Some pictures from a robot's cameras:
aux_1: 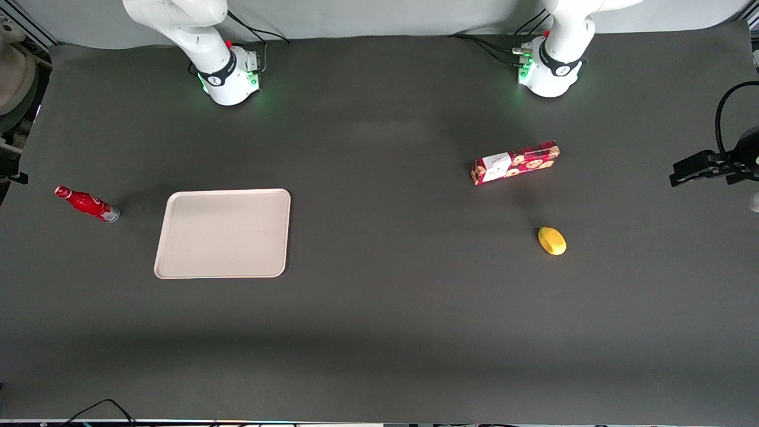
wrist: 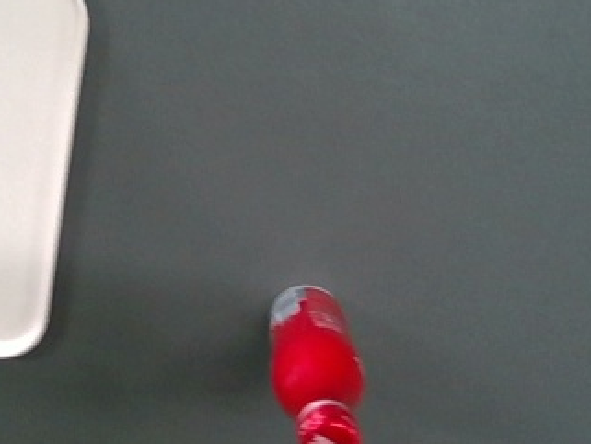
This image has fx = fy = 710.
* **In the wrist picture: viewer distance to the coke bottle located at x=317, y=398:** 34.7 cm
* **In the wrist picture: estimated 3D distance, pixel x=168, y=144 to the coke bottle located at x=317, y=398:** 21.1 cm
